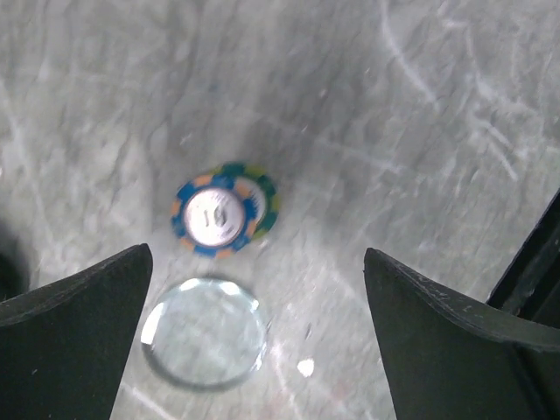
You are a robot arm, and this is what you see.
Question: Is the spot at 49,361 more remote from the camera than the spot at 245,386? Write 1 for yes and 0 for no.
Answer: 0

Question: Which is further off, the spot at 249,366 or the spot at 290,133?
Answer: the spot at 249,366

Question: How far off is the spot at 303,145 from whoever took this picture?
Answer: 17.6 cm

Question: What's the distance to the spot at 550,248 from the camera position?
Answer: 19.8 cm

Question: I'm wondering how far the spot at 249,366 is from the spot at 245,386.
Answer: 1.6 cm

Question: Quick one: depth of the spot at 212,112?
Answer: 16.9 cm

